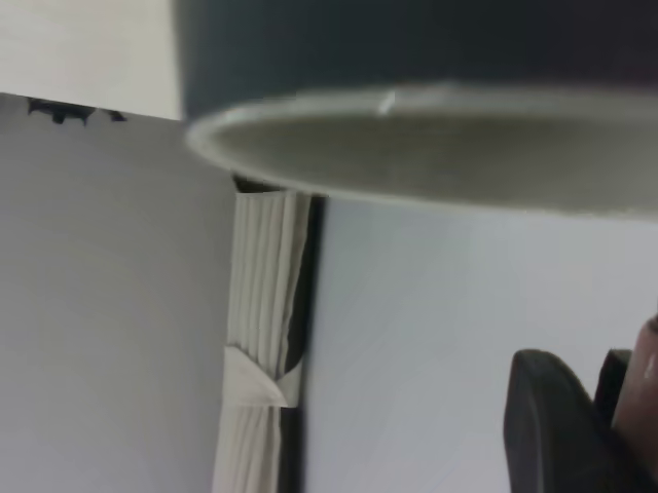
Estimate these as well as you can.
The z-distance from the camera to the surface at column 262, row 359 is 1.21 m.
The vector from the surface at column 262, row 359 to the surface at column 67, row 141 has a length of 0.58 m.
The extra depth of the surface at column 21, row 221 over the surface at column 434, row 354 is 0.52 m.
